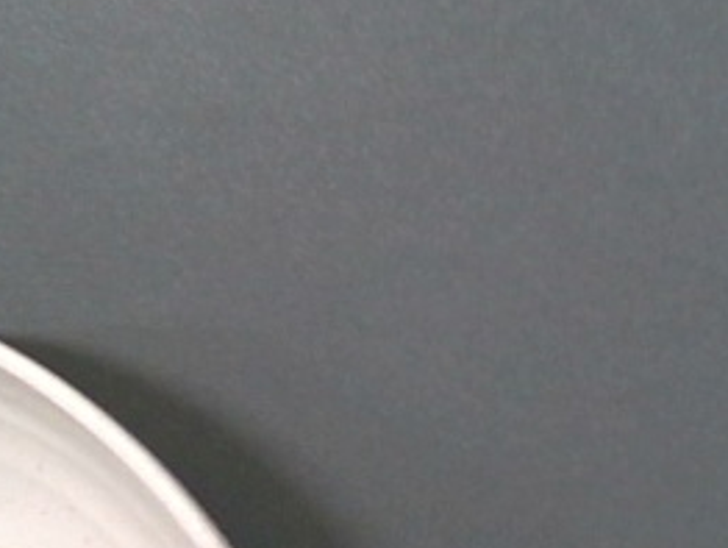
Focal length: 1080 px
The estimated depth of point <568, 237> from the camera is 17.0 centimeters.
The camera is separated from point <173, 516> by 16.7 centimeters.
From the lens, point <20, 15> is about 19.8 centimeters away.
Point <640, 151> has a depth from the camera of 16.7 centimeters.
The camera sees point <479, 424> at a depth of 17.3 centimeters.
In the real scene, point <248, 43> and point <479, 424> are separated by 7.5 centimeters, point to point.
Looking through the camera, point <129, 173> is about 19.1 centimeters away.
